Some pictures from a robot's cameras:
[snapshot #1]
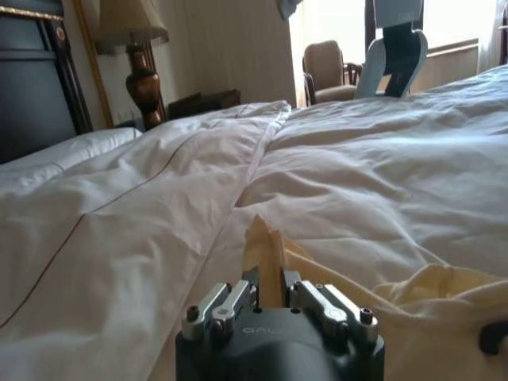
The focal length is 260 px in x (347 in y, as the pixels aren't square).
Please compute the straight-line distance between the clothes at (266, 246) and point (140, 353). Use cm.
13.4
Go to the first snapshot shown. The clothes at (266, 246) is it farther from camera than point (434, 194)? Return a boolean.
false
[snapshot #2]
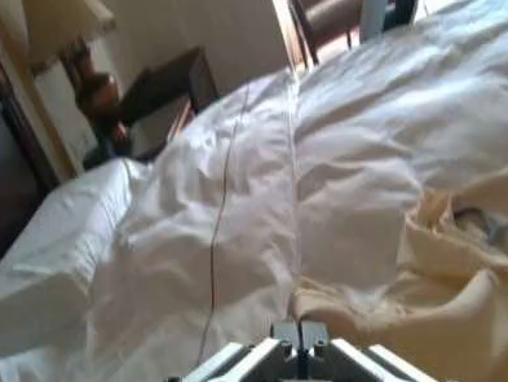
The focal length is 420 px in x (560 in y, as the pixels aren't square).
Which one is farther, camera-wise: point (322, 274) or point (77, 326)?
point (77, 326)
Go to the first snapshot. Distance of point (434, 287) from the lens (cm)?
22.2
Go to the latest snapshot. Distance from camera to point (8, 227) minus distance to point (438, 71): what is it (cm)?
49.4
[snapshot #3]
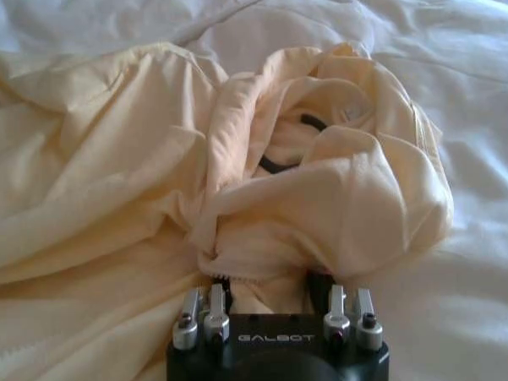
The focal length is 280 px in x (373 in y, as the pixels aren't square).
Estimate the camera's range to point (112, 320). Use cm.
17.2
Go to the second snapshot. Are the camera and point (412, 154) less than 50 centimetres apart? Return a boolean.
false
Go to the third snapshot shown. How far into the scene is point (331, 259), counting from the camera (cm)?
17.5
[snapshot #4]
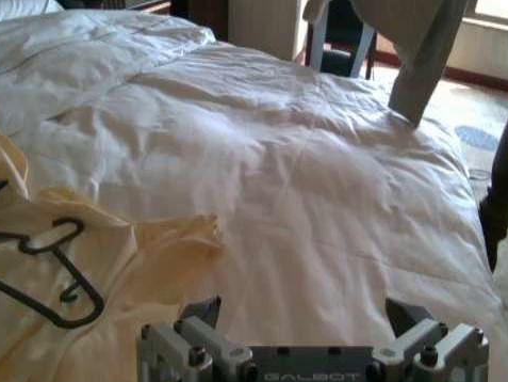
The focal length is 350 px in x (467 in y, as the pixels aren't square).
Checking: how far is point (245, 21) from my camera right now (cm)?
328.4
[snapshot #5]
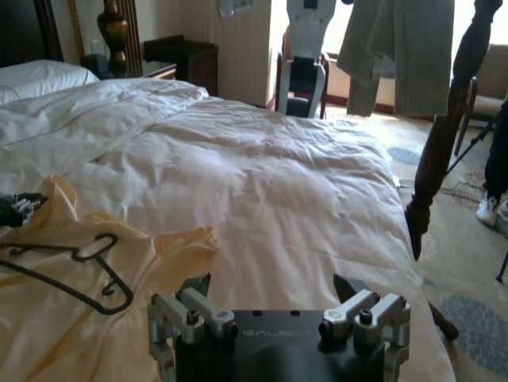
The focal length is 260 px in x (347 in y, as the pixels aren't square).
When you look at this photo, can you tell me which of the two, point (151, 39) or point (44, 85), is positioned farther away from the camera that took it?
point (151, 39)
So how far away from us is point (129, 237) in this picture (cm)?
62.0
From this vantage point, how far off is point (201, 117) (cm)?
130.2
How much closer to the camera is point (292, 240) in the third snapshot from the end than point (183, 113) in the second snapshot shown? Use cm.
211.3
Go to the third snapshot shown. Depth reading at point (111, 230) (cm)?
20.3
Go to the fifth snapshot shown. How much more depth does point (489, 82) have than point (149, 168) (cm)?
203.6
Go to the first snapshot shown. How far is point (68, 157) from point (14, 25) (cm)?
70.5
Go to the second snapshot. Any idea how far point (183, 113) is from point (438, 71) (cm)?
145.1
